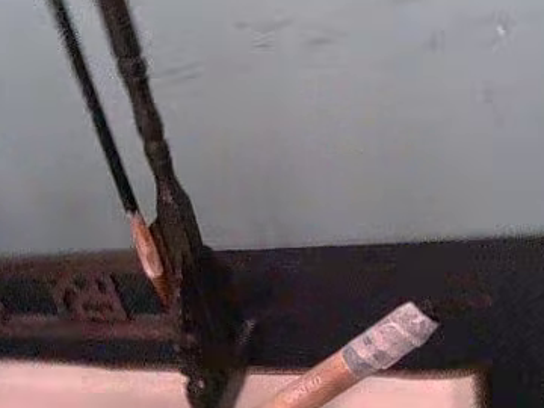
How far from the camera would you say pixel (334, 333) is in centimeters? Roughly is fine. Don't use digits.
Answer: Thirty-nine centimetres.
Tell me the distance between pixel (519, 319) and pixel (538, 95). [centimeters] Roughly is fine. Don't use digits.
Answer: Fifteen centimetres.
How far from pixel (367, 127) is pixel (212, 292) in centimeters? Roughly is fine. Don't use digits.
Answer: Nineteen centimetres.
Is pixel (345, 14) or is pixel (212, 292) the farther one from the camera?
Answer: Pixel (345, 14).
